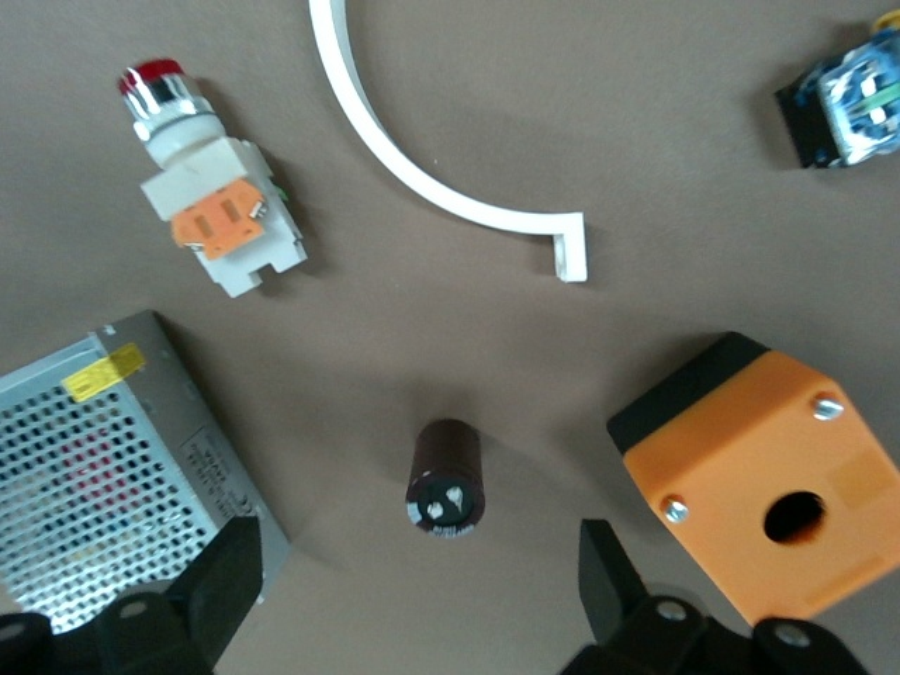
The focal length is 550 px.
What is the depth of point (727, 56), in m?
0.203
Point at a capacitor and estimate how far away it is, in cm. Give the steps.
Position in the image: (446, 478)
Edge pixels: (409, 478), (483, 478)
Span in the image = 483 - 409 = 74 px
Real span ≈ 2.7 cm
Distance from the camera = focal length × real span / span in the image = 550 × 2.7 / 74 = 20.1 cm
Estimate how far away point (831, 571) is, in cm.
18.9
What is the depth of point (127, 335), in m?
0.212
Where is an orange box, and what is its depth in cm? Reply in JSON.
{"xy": [768, 492], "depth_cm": 18.2}
